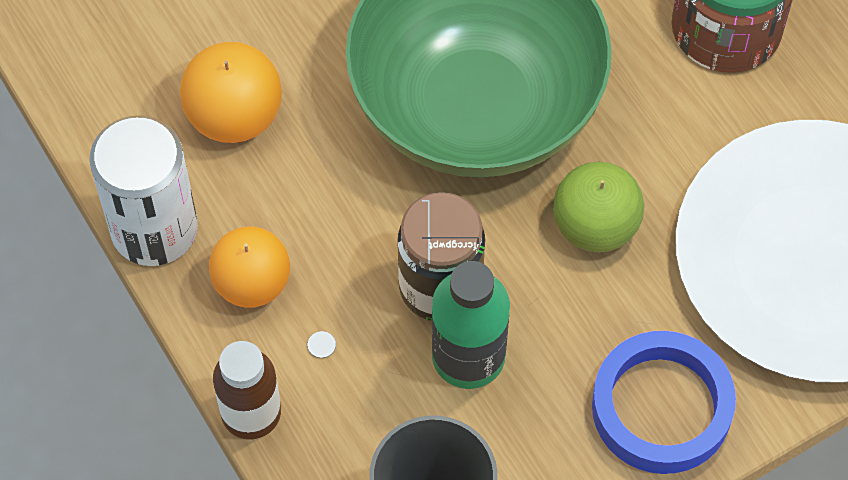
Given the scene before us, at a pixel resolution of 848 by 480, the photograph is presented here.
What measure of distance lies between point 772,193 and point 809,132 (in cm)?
5.5

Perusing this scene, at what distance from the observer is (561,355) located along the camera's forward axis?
162.1 centimetres

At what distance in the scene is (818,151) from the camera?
1.678 m

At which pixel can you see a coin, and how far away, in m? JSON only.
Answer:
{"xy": [321, 344], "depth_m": 1.622}

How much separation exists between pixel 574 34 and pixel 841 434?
103.6 cm

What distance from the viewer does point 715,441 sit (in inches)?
61.65

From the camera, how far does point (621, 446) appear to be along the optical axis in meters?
1.564

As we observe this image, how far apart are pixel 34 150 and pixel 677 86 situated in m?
1.236

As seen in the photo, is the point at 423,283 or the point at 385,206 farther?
the point at 385,206

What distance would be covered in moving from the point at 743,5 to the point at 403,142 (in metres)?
0.274

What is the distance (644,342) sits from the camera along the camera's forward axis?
5.246 feet

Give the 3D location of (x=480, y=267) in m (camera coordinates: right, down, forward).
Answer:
(0.039, 0.019, 1.507)

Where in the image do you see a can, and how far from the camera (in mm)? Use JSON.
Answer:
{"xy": [144, 190], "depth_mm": 1544}

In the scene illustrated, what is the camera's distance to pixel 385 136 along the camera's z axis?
162.6cm

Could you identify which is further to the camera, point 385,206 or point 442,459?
point 385,206

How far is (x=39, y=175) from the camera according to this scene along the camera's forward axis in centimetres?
273.3

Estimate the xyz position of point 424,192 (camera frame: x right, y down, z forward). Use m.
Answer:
(0.000, -0.036, 1.679)

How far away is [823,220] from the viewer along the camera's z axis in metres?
1.664
